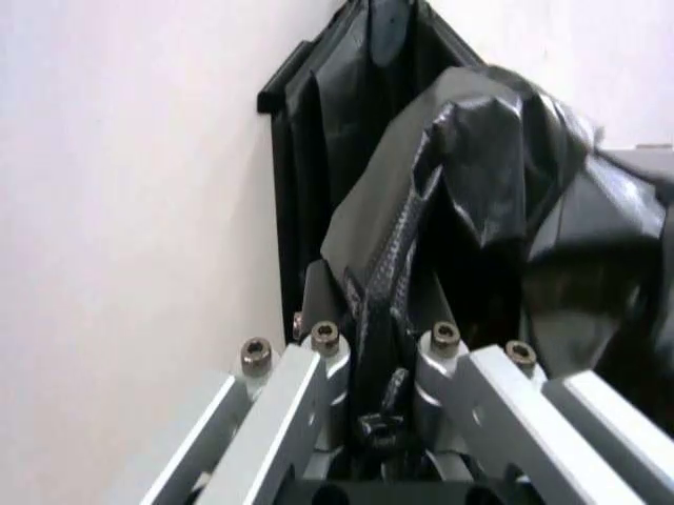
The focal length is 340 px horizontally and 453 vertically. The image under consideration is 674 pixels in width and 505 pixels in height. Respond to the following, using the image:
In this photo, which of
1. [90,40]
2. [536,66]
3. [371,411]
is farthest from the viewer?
[536,66]

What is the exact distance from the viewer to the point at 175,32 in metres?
0.34

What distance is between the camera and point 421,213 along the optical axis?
0.336 feet

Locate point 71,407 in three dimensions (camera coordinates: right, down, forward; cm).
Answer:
(-26.3, 11.6, 33.9)

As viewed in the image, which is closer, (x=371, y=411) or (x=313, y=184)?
(x=371, y=411)

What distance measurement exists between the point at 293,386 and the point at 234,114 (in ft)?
1.16

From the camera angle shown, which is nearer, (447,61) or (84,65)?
(84,65)

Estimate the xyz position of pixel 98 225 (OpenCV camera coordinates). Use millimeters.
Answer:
(-229, -20, 330)

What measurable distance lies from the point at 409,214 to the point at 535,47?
712mm

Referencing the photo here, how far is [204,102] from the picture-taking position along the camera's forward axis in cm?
36.5

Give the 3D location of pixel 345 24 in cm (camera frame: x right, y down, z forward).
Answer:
(1.4, -20.1, 39.9)

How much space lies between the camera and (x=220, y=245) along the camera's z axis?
39.5 centimetres

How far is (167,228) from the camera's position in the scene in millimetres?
363

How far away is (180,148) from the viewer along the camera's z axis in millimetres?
359

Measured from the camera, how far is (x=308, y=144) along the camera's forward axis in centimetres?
36.7

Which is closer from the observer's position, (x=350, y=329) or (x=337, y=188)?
(x=350, y=329)

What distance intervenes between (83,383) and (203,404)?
35.6 cm

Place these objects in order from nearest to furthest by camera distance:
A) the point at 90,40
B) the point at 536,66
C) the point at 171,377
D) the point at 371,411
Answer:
the point at 371,411
the point at 90,40
the point at 171,377
the point at 536,66

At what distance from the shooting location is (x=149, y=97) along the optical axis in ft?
1.10

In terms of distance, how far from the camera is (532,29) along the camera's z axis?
63.5 cm

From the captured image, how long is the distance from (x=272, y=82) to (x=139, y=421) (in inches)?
12.66

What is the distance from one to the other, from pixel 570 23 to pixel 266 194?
684mm

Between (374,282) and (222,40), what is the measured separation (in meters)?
0.34
